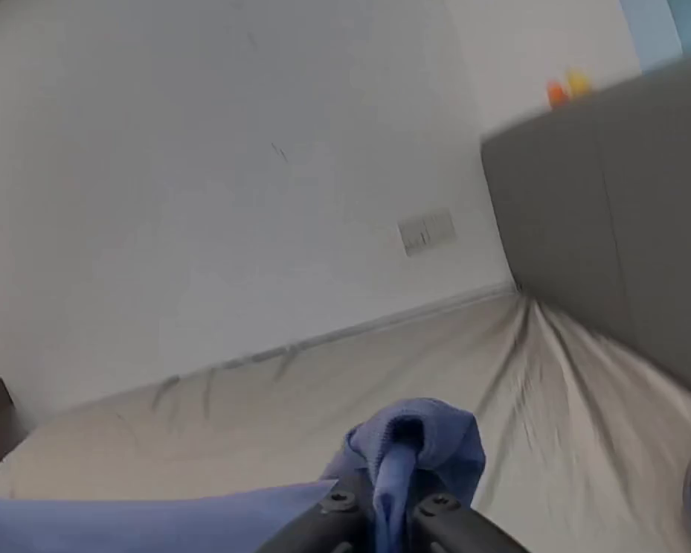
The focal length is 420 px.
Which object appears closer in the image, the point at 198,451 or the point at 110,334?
the point at 198,451

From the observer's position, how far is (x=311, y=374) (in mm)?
1177

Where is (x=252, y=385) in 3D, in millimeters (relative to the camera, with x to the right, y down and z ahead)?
(-283, 322, 1225)

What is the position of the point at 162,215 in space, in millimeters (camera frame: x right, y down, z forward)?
(-647, -217, 1405)

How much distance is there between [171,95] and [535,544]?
1.566 meters

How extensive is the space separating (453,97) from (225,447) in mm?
1232

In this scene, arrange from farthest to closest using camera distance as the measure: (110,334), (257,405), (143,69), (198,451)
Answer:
(110,334), (143,69), (257,405), (198,451)

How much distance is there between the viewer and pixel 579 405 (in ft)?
2.051

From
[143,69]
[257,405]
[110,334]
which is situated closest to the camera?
[257,405]

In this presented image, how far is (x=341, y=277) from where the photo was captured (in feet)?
4.686

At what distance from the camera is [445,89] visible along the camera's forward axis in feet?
4.225

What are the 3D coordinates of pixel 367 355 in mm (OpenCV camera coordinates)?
(60, 223, 1182)

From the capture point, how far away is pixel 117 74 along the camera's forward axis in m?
1.311

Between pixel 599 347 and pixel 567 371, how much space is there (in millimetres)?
113

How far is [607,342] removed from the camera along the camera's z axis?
769mm

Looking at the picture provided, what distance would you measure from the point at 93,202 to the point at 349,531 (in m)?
1.659

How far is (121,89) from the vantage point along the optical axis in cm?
132.1

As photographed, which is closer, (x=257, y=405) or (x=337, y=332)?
(x=257, y=405)

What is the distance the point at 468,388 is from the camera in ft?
2.682

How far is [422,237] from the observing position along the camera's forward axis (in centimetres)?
139.1

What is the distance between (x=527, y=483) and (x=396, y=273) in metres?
0.962

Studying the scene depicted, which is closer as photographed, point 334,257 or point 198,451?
point 198,451

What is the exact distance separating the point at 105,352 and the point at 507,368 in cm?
146.9
